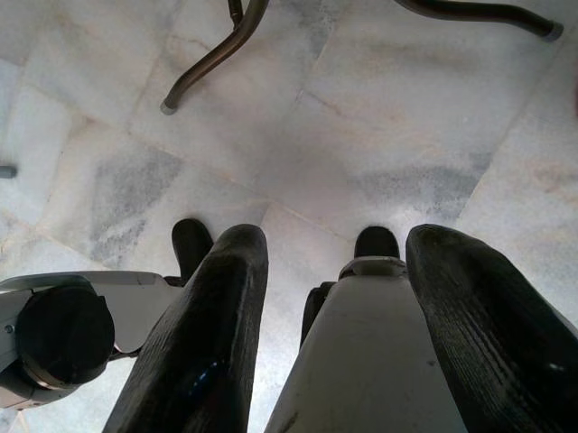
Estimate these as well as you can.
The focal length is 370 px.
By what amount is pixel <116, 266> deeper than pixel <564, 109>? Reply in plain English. Roughly 14.5cm farther from the camera.
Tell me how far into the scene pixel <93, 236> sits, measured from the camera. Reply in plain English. I'd say 70.7cm.
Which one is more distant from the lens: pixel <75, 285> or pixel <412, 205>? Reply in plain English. Pixel <412, 205> is farther.
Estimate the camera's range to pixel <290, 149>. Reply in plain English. I'd estimate 63.2cm.
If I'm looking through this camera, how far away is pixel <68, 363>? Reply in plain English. I'd say 27.7cm.
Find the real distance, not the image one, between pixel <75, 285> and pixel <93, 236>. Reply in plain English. Around 44.0cm.
